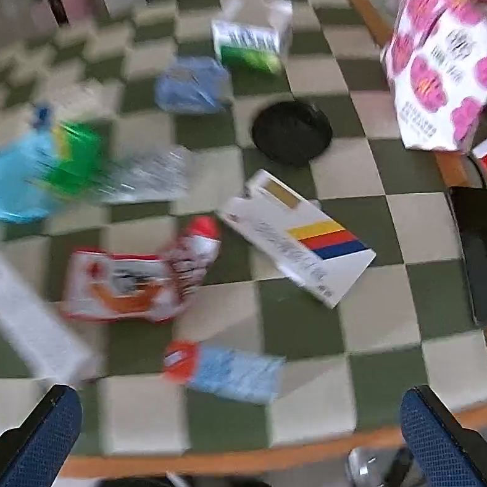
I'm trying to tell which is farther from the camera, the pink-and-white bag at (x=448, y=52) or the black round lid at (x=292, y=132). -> the black round lid
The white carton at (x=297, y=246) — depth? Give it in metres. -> approx. 0.361 m
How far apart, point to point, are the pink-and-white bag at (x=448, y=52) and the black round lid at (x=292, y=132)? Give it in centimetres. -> approx. 19.7 cm
